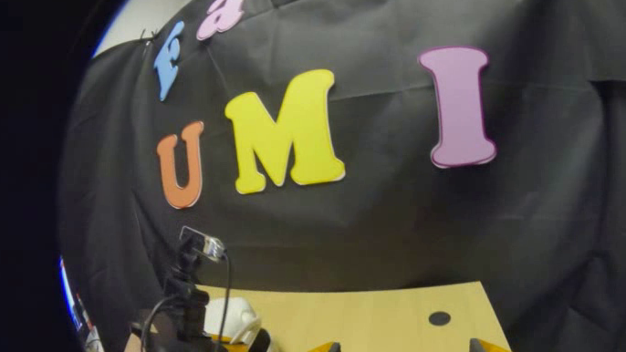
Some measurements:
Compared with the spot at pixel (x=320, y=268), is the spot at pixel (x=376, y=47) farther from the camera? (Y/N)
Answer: N
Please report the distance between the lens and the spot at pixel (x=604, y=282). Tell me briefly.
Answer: About 55.6 cm.
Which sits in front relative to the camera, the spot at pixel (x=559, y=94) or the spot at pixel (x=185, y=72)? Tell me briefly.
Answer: the spot at pixel (x=559, y=94)
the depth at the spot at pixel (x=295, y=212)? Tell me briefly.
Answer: Depth: 80.4 cm.
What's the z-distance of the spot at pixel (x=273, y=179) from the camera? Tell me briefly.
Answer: Close to 81.9 cm.
